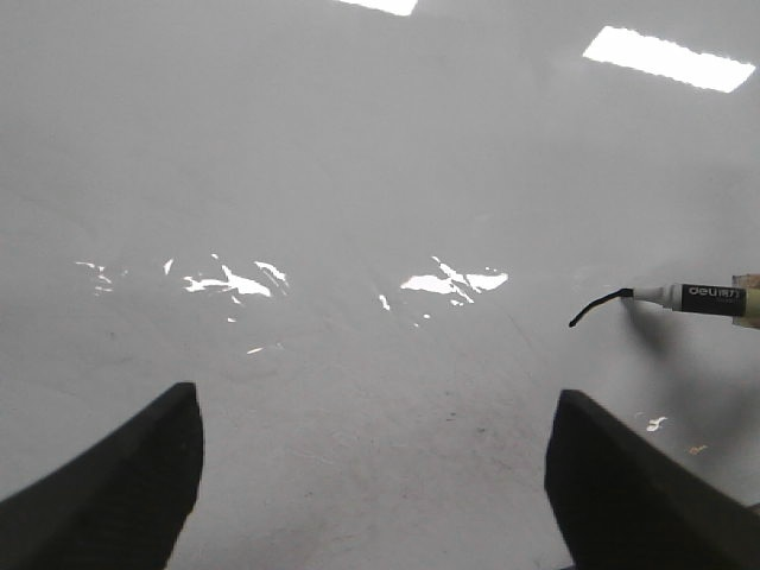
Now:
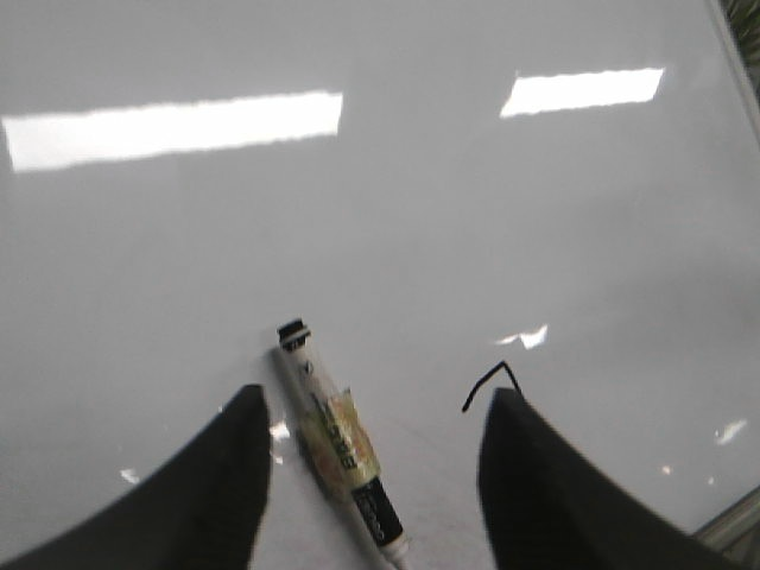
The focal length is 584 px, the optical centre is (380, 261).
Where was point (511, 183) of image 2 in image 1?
[700, 98]
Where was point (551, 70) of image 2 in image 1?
out of view
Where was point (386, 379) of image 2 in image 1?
[511, 263]
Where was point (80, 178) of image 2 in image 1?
out of view
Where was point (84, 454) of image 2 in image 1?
[199, 226]
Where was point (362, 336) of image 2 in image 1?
[503, 208]
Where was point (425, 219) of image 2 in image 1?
[606, 103]
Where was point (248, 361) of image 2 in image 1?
[385, 190]
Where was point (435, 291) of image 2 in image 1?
[587, 188]
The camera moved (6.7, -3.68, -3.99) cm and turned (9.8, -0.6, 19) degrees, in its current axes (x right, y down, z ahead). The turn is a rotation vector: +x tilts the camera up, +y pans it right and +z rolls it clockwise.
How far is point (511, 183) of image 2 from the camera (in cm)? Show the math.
In image 1: (700, 98)
Lens distortion: small
Without the rotation = (700, 98) rotated by (-9.8, 0.6, -19) degrees = (641, 108)
Disparity in x = 641 - 511 = 130 px
Pixels from centre = 641 - 380 = 261 px
Depth = (focal length · move right - pixels from centre · move ahead) / disparity = (584 · 6.7 - 261 · (-3.99)) / 130 = (3912.8 - (-1041.39)) / 130 = 4954.19 / 130 = 38.1 cm
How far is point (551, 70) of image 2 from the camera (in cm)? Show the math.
In image 1: out of view, so can't triangulate
Depth ≈ 42.6 cm
